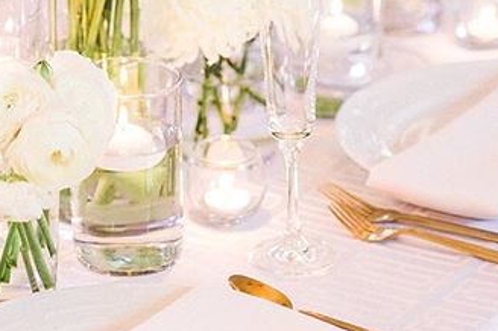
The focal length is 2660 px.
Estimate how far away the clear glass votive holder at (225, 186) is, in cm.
189.9
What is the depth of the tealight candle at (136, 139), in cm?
181.3
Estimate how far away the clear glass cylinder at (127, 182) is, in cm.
181.8
